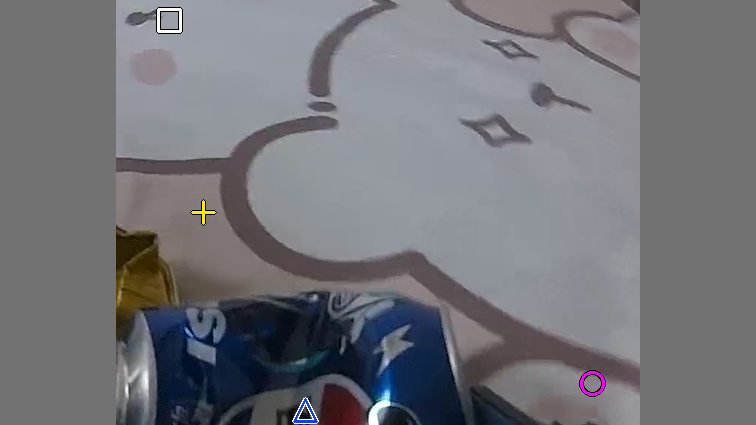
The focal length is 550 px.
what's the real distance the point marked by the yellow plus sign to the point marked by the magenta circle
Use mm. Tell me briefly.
178 mm
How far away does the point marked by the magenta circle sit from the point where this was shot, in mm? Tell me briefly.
Approximately 196 mm.
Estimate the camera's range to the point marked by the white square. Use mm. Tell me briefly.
Roughly 359 mm.
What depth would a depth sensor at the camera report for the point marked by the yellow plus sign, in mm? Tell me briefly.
237 mm or so.
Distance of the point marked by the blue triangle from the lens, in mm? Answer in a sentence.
It's 114 mm away.
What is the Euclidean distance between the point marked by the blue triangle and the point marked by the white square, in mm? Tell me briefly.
Just about 332 mm.
